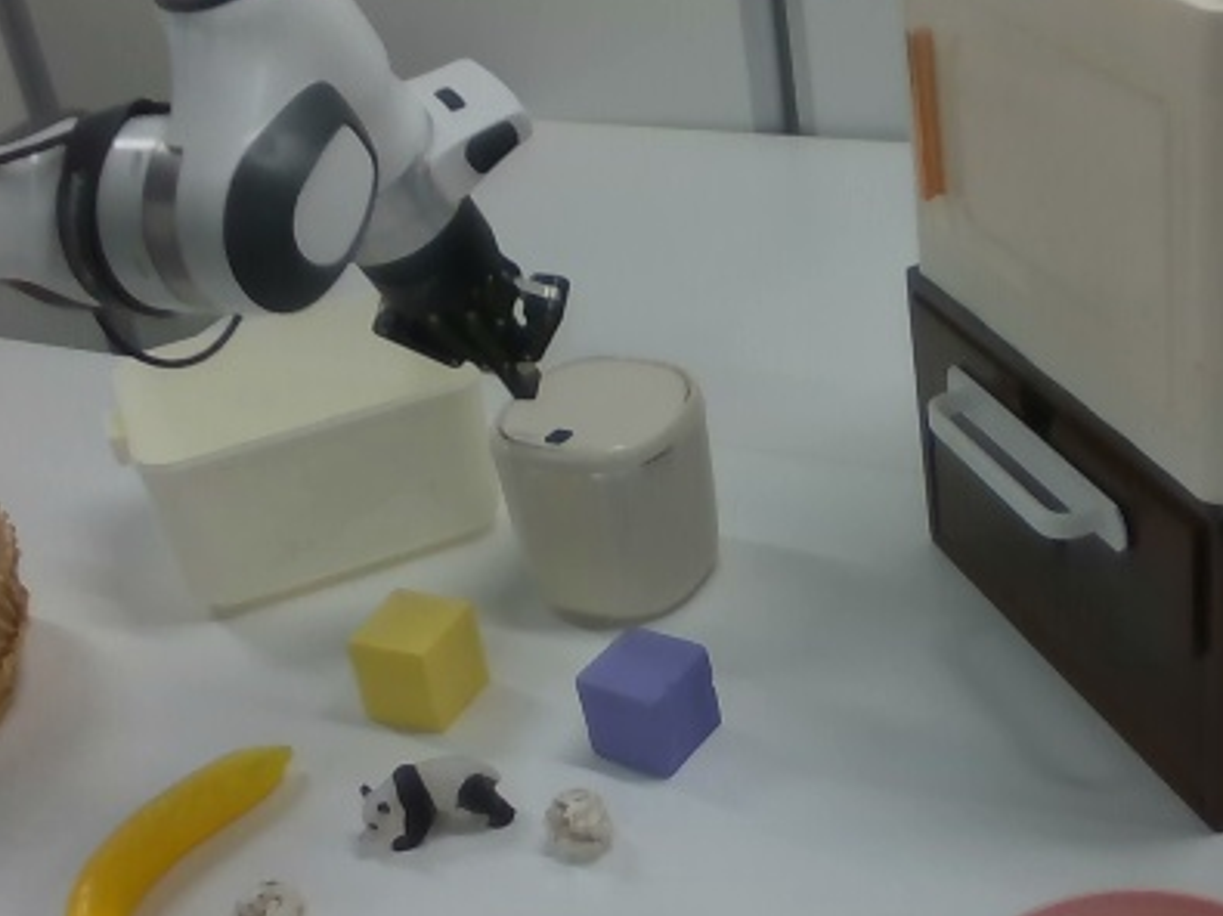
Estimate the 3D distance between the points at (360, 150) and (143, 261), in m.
0.117
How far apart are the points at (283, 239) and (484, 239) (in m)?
0.194
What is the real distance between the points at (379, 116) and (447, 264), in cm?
10.8
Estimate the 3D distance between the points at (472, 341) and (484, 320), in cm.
3.6
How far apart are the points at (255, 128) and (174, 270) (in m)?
0.078
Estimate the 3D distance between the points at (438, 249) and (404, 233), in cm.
3.1
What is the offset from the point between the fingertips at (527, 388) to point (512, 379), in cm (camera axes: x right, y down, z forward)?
-0.7, -0.4, -2.6
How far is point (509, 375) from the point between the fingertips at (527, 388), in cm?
3.0
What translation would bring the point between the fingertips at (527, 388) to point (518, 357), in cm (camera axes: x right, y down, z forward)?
-0.1, -1.5, -4.1
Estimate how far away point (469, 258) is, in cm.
104.9
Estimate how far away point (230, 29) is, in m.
0.876
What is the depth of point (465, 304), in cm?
109.2
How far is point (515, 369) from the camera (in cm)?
115.7
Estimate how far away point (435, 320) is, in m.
1.101
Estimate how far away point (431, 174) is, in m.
0.992
